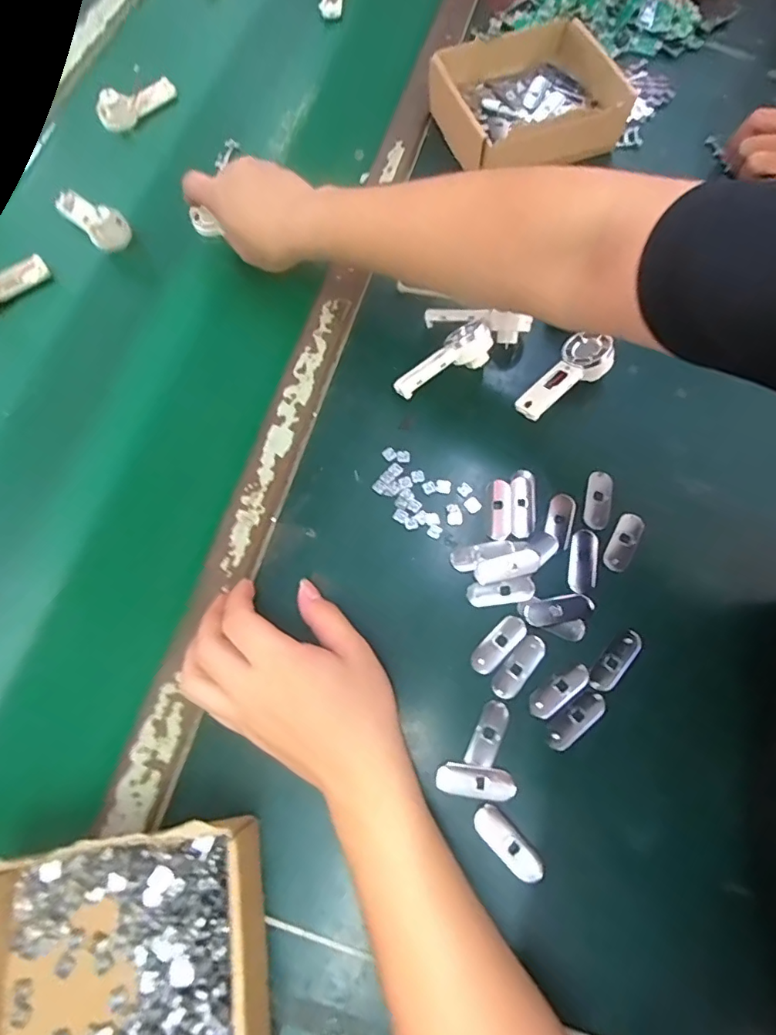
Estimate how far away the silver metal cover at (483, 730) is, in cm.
35.2
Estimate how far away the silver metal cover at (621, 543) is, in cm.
39.9
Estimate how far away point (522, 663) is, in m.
0.364
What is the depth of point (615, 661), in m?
0.367
